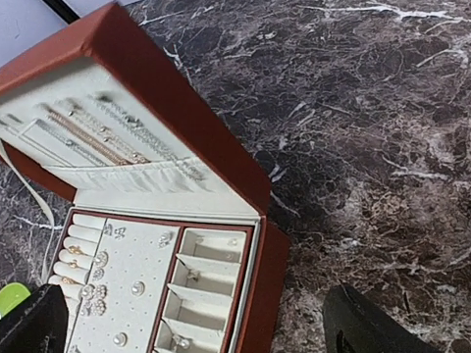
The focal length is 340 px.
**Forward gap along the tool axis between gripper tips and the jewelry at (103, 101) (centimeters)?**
11.2 cm

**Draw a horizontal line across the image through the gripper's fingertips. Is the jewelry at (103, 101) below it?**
No

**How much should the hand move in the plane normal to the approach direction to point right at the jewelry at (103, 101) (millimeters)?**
Left by 52 mm, then up by 26 mm

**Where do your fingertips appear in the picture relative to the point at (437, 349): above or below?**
Above

